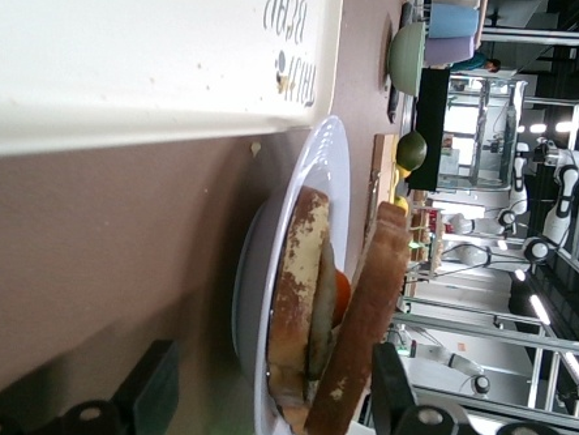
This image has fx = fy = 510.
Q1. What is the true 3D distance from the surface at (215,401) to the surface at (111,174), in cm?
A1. I get 15.8 cm.

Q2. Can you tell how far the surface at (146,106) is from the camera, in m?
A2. Close to 0.167 m.

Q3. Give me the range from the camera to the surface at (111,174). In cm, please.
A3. Close to 15.7 cm.

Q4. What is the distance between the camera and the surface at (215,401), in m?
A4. That's 0.269 m.

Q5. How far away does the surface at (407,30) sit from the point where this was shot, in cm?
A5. 84.9 cm or so.

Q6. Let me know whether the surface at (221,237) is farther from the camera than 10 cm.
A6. Yep

